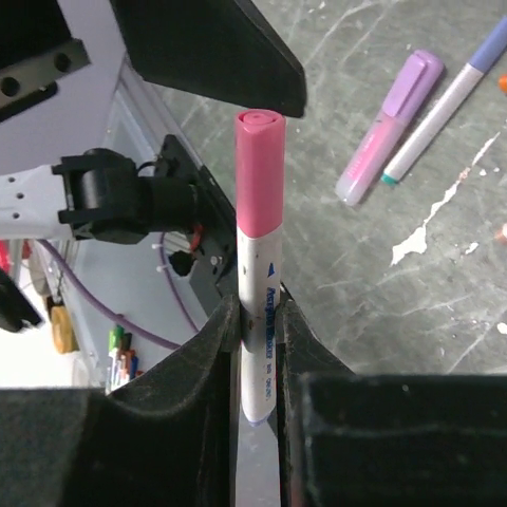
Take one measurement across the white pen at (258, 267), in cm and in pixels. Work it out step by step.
Real size ≈ 1.2 cm
Endpoints: (238, 267), (280, 267)
Size in pixels = 280 - 238 = 42 px
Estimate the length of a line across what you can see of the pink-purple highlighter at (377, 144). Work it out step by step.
Real size ≈ 11.7 cm
Endpoints: (344, 202), (431, 54)
Size in pixels = √((431 - 344)² + (202 - 54)²) = 172 px
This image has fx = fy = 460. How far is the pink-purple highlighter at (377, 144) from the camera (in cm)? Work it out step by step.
Depth = focal length × real size / size in pixels = 460 × 11.7 / 172 = 31.3 cm
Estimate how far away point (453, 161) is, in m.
0.297
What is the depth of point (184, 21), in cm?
13.2
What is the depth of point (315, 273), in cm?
40.0
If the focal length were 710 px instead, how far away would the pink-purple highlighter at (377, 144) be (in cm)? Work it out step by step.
Depth = focal length × real size / size in pixels = 710 × 11.7 / 172 = 48.3 cm
